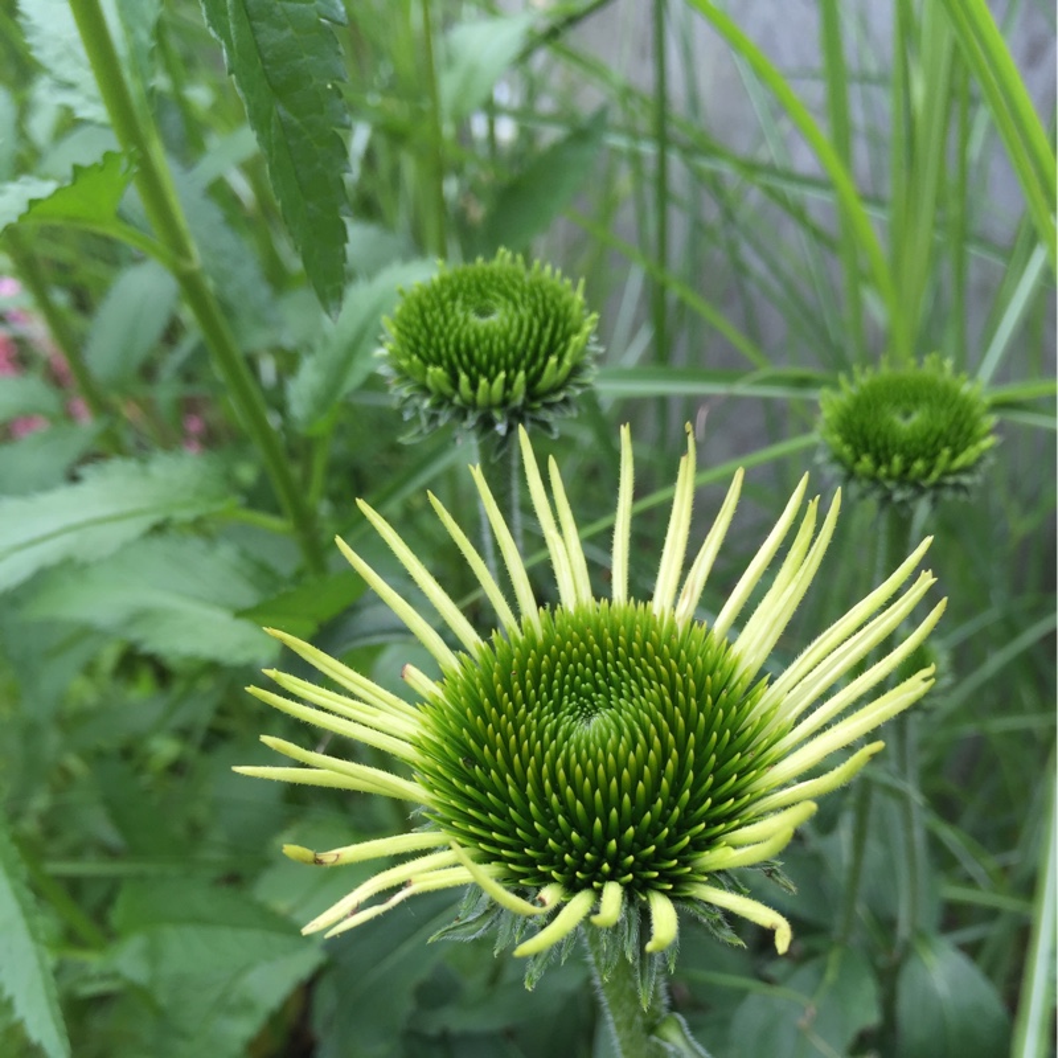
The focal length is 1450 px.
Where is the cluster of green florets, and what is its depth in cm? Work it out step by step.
Position in the image: (594, 750)
Edge pixels: (419, 766), (784, 732)
Span in the image = √((784 − 419)² + (766 − 732)²) = 367 px
True span ≈ 3.4 cm
Depth = focal length × true span ÷ span in the image = 1450 × 3.4 ÷ 367 = 13.4 cm
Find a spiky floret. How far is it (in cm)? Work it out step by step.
Position in the image: (609, 724)
Edge pixels: (244, 771), (936, 618)
Span in the image = √((936 − 244)² + (771 − 618)²) = 709 px
True span ≈ 6.6 cm
Depth = focal length × true span ÷ span in the image = 1450 × 6.6 ÷ 709 = 13.5 cm
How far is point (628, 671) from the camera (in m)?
0.14
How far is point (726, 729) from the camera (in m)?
0.14
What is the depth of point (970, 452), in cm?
17.3
